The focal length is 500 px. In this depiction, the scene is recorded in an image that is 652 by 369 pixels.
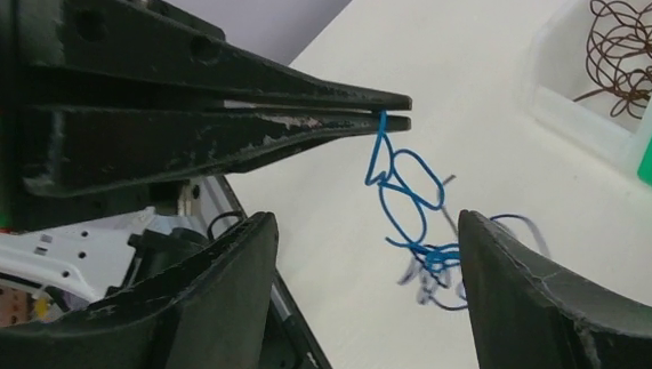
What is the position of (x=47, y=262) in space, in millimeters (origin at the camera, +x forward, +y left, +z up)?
(414, 220, -61)

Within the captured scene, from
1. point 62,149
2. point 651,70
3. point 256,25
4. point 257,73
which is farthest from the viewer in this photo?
point 256,25

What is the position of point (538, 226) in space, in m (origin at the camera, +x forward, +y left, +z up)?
(0.395, -0.176, -0.035)

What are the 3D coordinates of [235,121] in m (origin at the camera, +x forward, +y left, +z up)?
(0.153, 0.027, 0.019)

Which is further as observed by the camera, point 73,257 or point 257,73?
point 73,257

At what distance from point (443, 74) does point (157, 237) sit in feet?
1.09

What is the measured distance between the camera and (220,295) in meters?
0.10

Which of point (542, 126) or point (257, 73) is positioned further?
point (542, 126)

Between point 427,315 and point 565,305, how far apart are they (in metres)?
0.36

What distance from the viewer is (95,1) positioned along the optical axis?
12.1cm

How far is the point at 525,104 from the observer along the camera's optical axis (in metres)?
0.42

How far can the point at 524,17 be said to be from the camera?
50.1 cm

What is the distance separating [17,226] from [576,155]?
39.9 cm

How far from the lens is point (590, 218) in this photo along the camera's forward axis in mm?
372

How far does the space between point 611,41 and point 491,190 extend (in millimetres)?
168

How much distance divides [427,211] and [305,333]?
0.554 ft

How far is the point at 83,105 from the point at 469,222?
107 millimetres

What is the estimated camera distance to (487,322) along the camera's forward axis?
11.2 cm

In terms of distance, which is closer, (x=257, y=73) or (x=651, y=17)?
(x=257, y=73)

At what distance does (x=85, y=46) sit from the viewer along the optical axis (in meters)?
0.12

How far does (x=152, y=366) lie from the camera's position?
0.07 metres

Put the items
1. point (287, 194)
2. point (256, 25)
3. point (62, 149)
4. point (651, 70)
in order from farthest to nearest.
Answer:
point (256, 25) > point (287, 194) > point (651, 70) > point (62, 149)

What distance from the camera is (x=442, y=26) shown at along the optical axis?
0.57 meters
